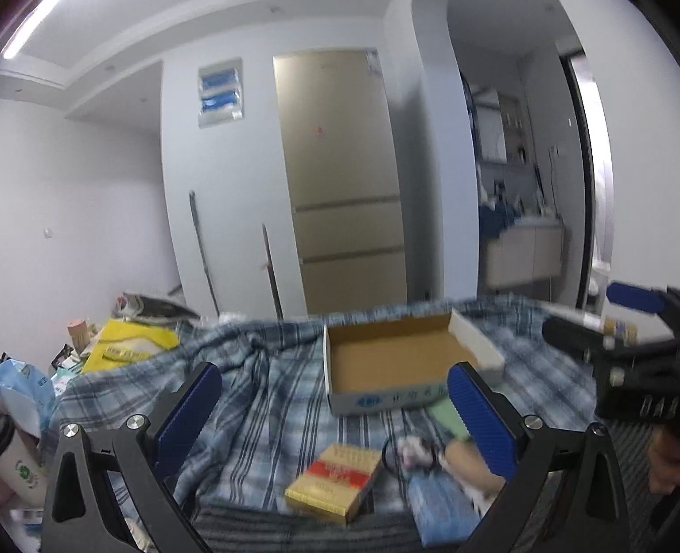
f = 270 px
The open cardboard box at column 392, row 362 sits 1.3 feet from the camera.
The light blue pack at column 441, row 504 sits 0.5 feet from the camera.
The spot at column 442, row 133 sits 4.1 feet from the camera.
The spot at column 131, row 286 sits 8.2 feet from the camera.
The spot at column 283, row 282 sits 5.9 feet from the camera.
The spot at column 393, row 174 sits 4.0 feet from the camera.
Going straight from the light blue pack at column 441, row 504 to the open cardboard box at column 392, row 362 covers 0.9 feet.
